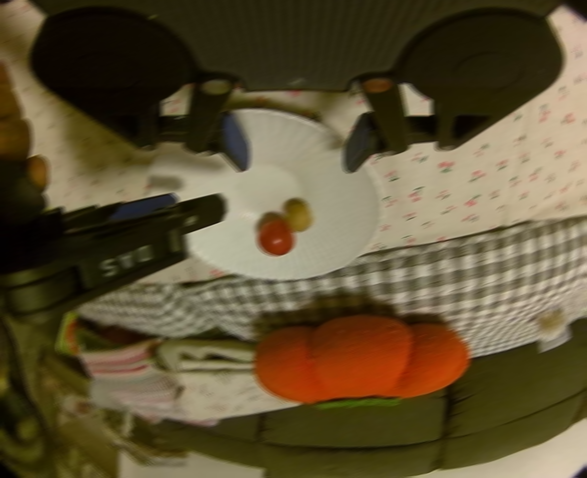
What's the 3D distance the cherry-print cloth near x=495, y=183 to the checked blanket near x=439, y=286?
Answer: 14.1 centimeters
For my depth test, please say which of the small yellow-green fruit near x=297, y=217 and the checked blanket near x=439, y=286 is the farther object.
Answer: the checked blanket
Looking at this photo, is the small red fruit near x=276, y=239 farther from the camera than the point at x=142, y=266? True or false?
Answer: true
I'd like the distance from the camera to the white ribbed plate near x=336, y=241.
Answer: 27.3 centimeters
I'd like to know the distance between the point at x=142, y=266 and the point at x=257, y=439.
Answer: 92.7 centimeters
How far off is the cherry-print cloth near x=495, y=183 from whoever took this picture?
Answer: 22.8 centimeters
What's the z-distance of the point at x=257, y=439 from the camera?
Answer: 71.3 centimeters
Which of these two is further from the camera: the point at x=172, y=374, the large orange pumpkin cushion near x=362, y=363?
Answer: the point at x=172, y=374
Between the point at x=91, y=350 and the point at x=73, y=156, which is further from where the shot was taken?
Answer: the point at x=91, y=350
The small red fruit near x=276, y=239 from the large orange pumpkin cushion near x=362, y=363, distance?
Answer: 17.7 centimeters
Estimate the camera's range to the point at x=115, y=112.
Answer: 6.2 centimeters
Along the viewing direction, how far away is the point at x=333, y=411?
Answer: 66.8 centimeters
